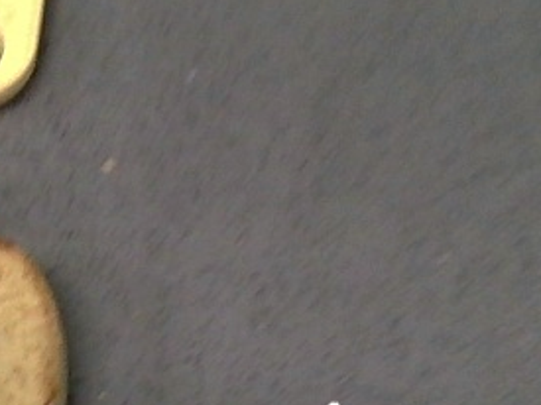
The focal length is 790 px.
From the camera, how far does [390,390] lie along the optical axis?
28.6 cm

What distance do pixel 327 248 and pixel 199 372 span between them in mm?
76

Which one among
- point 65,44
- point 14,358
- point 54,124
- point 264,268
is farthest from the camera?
point 65,44

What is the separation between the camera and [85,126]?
33.5 centimetres

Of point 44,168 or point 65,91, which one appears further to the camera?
point 65,91

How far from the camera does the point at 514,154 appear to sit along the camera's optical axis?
1.196 feet

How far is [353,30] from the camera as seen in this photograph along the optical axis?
39.7 cm

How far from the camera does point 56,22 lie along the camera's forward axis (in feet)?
1.209

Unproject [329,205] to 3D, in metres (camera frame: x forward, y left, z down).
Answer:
(0.331, -0.024, 0.002)

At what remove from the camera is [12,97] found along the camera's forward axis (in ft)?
1.107

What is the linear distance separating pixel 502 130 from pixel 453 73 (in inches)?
1.49

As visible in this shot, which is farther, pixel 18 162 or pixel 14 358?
pixel 18 162

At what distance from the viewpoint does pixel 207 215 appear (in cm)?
31.8

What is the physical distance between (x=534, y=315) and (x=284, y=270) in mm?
100

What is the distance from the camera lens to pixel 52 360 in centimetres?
23.7

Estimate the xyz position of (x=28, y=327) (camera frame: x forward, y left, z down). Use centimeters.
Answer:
(24.2, 7.7, 4.0)

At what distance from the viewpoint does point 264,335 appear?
0.951 ft

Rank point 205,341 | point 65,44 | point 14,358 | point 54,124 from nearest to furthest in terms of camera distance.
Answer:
1. point 14,358
2. point 205,341
3. point 54,124
4. point 65,44

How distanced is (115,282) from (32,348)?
0.059 metres

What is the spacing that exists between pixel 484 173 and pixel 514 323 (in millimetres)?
73

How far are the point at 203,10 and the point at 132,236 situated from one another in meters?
0.135

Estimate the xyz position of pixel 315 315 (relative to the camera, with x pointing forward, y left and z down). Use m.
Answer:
(0.299, -0.017, 0.043)

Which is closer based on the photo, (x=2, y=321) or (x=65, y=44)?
(x=2, y=321)
